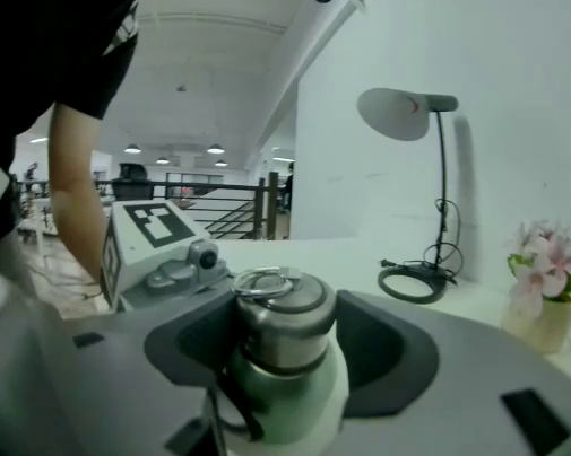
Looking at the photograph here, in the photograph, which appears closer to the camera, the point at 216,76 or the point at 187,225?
the point at 187,225

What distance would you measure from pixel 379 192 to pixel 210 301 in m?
0.690

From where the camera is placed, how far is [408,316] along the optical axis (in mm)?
66

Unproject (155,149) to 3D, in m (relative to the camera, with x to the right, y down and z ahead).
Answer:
(-4.518, -2.600, 4.654)

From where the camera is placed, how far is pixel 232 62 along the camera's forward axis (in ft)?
7.673

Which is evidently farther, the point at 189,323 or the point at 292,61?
the point at 292,61

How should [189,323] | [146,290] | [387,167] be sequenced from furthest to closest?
[387,167] > [146,290] > [189,323]

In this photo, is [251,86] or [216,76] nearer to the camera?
[216,76]

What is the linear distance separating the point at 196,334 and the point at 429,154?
636 mm

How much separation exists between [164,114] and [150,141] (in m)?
1.317

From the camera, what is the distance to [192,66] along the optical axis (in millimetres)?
2094

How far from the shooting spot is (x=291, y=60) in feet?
4.546

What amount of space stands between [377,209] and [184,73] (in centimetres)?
405.8

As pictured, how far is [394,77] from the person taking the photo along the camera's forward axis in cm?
44.3

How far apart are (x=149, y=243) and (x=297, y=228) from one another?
1384 mm

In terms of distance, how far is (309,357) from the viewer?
9.5cm

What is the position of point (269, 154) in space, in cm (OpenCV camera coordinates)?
(-42.2, -196.1, 425.0)

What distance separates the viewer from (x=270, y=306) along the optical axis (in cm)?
9.1

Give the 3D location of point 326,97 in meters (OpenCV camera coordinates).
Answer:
(0.278, -0.867, 0.933)

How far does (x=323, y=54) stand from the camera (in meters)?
0.882

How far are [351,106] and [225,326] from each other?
99.2 cm

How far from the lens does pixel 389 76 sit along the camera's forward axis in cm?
45.9

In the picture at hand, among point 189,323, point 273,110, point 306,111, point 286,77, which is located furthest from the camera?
point 273,110
